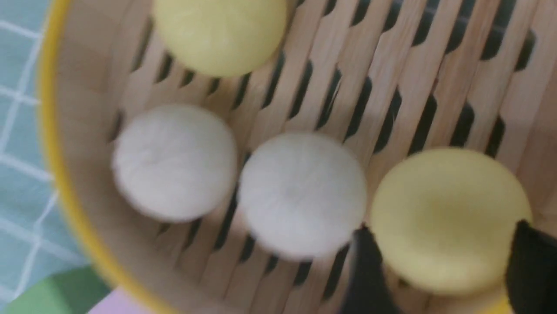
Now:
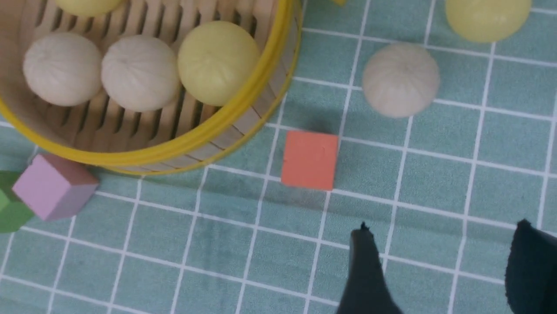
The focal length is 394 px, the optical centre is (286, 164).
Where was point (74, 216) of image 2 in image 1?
out of view
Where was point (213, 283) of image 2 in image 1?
out of view
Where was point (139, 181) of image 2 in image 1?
out of view
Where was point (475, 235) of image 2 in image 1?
out of view
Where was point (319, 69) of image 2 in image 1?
out of view
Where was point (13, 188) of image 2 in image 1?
out of view
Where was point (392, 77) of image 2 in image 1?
out of view
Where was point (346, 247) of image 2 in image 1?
out of view
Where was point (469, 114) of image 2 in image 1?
out of view
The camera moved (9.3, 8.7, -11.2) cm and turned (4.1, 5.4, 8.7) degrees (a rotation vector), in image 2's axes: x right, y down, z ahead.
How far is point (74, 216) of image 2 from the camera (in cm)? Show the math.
Same point in image 1: out of view, so can't triangulate
Depth ≈ 31.0 cm
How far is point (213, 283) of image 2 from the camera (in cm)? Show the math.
Same point in image 1: out of view, so can't triangulate
Depth ≈ 29.0 cm
